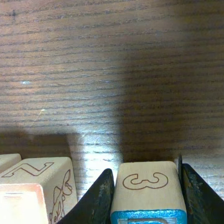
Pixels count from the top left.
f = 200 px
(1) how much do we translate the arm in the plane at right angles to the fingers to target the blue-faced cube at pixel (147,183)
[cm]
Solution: 0.3 centimetres to the right and 0.8 centimetres up in the gripper's own frame.
